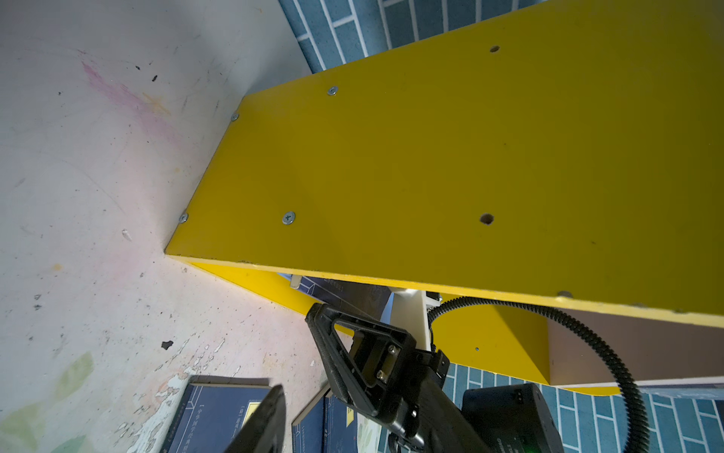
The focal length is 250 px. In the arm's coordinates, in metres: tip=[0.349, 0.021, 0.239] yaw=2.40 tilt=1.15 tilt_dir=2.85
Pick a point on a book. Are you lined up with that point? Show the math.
Book: pixel (307, 425)
Going straight down, the gripper lands at: (80, 313)
Offset right in the image: about 0.272 m
Offset up in the image: about -0.259 m
Image right, in the arm's axes = (cos(yaw), sin(yaw)) = (cos(2.40), sin(2.40)) = (-0.737, 0.675)
Image up, in the arm's axes = (-sin(yaw), cos(yaw)) = (-0.675, -0.737)
Move = offset right * image right + offset up * image up = 0.272 * (-0.737, 0.675) + (-0.259) * (-0.675, -0.737) = (-0.026, 0.374) m
Target = tip + move = (0.349, 0.021) + (-0.026, 0.374) = (0.323, 0.395) m
Distance to move = sqrt((-0.026)^2 + 0.374^2) = 0.375 m
Lined up (within 0.02 m)? 0.375 >= 0.02, so no
